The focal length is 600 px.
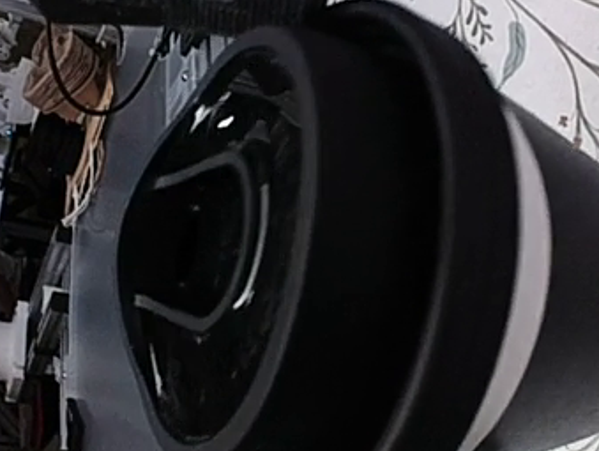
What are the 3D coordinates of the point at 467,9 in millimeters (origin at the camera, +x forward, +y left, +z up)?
(228, -68, 88)

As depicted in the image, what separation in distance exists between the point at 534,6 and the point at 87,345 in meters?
0.61

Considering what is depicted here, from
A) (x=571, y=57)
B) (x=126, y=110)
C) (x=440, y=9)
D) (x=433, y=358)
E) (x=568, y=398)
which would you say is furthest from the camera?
(x=126, y=110)

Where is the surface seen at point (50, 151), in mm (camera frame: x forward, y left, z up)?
(860, 380, 110)

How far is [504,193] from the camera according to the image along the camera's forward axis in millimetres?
69

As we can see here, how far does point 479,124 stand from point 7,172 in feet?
13.32

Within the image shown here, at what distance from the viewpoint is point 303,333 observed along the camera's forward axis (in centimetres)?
6.4

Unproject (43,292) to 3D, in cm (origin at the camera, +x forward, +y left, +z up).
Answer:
(88.1, 40.0, -10.6)

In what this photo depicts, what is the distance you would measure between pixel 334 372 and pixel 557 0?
0.18m

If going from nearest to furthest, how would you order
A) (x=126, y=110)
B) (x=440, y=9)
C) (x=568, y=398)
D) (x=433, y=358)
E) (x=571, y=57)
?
(x=433, y=358) < (x=568, y=398) < (x=571, y=57) < (x=440, y=9) < (x=126, y=110)

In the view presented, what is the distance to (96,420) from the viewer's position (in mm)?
587

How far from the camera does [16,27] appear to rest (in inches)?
48.20

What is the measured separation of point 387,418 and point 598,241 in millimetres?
45

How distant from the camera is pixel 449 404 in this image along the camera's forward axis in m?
0.07

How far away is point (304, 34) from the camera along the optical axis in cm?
7.9

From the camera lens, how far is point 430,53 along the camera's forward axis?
0.07m

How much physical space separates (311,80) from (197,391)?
0.05 m

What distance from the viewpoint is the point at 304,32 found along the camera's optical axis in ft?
0.26

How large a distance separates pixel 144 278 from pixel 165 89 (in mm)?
484

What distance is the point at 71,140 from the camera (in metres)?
0.86

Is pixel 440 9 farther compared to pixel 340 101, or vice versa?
pixel 440 9

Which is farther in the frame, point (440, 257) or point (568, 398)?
point (568, 398)

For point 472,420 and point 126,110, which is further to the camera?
point 126,110
